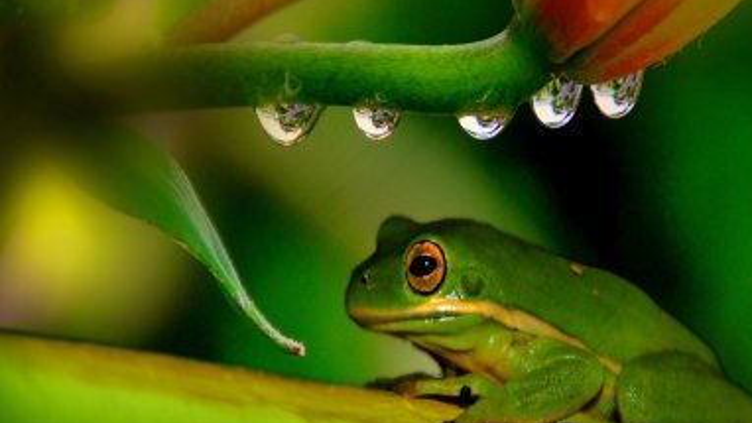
Prompt: the depth at the green plant stem near 325,75 in millimeters?
Response: 212

Prompt: I'd like the distance from the camera to the point at 32,152. [millimeters]
Response: 219

Prompt: What's the length of the vector from the green plant stem near 325,75 to the point at 18,359 in millimeters?
Response: 39

Prompt: Camera-to-point at 18,359 range in millimeters?
Response: 211

Prompt: What's the camera's distance to the point at 591,42 in millimeters?
Response: 222

Prompt: Depth estimate for the point at 32,152, please. [millimeters]
Response: 219

